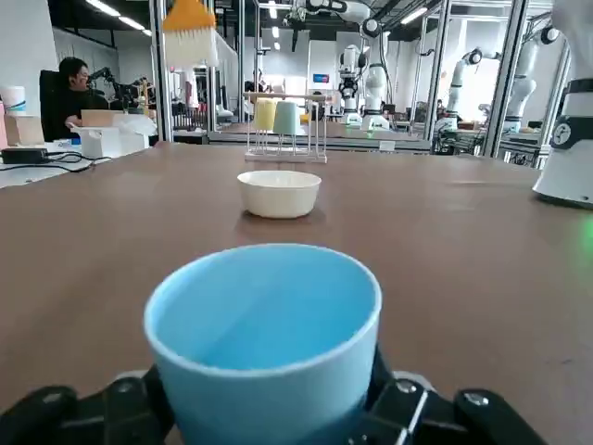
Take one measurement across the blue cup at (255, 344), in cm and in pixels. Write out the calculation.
Real size: about 6.1 cm
Edge pixels: (151, 344), (374, 344)
Apparent size = 374 - 151 = 223 px
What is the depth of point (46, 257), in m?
0.340
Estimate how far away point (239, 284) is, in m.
0.143
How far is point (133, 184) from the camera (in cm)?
64.2
